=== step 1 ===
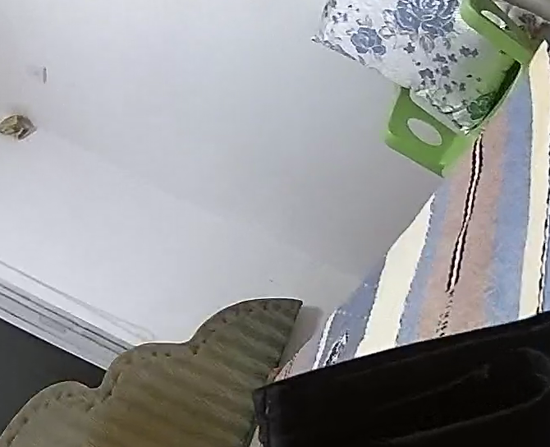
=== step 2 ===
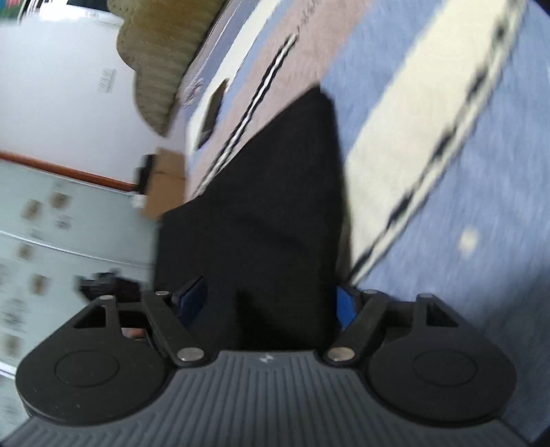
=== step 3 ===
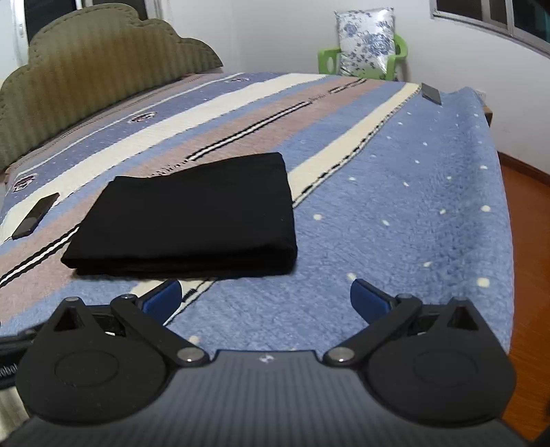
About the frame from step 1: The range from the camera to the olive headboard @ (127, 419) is 2.00 m.
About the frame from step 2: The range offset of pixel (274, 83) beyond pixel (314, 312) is 0.16 m.
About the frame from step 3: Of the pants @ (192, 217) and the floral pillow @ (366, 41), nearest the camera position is the pants.
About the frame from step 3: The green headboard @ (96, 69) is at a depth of 1.18 m.
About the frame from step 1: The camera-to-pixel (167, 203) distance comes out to 2.60 m.
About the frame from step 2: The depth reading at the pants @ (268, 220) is 0.17 m.
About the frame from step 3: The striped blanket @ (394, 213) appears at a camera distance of 0.28 m.
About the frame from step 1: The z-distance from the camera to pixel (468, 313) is 0.70 m.
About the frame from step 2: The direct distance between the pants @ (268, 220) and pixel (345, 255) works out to 0.06 m.
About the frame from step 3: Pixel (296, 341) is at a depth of 0.17 m.
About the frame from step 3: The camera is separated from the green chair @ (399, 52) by 1.20 m.
